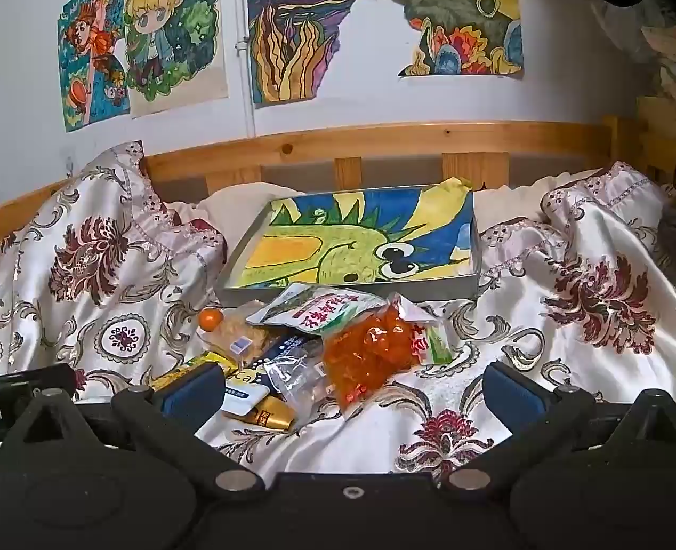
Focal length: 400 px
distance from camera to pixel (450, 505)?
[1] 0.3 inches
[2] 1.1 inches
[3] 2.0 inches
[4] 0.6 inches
3

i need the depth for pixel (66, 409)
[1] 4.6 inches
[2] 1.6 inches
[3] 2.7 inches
3

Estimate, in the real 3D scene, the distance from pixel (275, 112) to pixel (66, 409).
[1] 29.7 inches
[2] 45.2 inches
1

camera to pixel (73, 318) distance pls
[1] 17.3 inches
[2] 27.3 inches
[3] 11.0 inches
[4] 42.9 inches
1

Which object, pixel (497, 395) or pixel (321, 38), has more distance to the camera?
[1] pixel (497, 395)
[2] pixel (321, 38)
2

